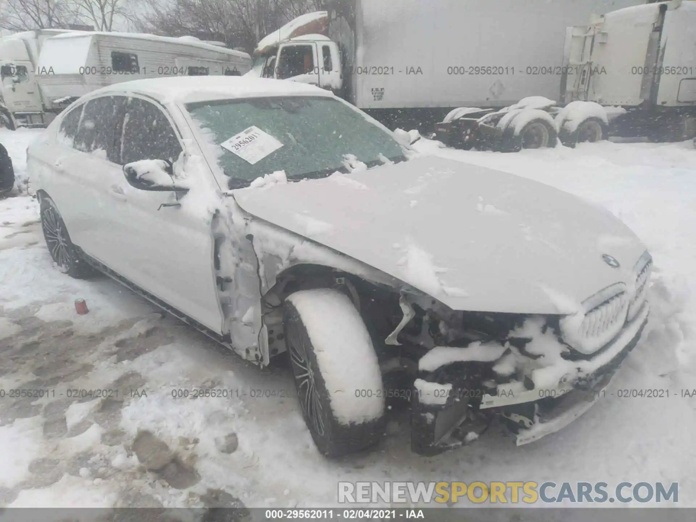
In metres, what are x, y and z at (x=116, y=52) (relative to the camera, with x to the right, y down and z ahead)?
(-6.41, -5.79, 13.87)

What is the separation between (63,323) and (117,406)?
4.40ft

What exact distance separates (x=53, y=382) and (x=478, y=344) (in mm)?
2592

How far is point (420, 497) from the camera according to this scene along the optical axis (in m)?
2.17

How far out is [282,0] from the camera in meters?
26.2

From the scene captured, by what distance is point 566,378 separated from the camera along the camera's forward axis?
193cm

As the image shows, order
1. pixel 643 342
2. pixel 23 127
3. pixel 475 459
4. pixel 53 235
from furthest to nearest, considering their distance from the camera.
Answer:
pixel 23 127 > pixel 53 235 > pixel 643 342 > pixel 475 459

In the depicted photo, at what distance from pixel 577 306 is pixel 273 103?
225 centimetres

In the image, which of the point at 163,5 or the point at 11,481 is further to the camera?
the point at 163,5

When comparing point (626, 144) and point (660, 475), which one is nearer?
point (660, 475)

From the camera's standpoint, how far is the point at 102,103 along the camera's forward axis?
372 centimetres

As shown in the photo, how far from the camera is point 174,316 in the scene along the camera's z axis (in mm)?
3422

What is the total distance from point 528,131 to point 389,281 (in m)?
8.51

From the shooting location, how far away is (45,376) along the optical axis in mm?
3131

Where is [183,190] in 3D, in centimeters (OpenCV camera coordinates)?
(-87, -37, 264)

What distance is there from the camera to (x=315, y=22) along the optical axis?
14.8 meters

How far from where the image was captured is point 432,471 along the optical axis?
229 cm

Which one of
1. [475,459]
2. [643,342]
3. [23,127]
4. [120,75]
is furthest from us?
[23,127]

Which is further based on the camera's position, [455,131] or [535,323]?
[455,131]

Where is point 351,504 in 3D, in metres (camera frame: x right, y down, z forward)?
(0.01, 1.05, 2.15)

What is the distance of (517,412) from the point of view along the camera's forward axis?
2.03m

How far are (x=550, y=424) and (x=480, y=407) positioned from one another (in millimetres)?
328

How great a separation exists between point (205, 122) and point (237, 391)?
5.13ft
